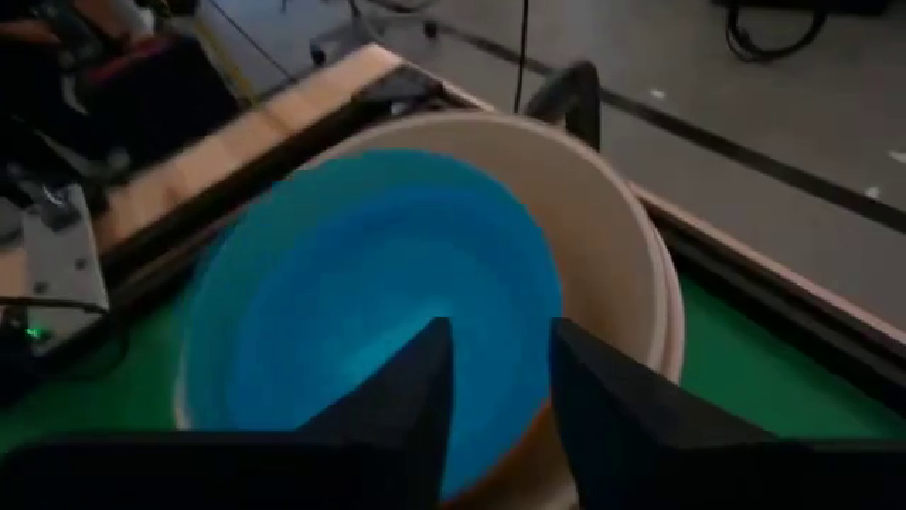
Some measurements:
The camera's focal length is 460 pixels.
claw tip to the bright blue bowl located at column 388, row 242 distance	9 cm
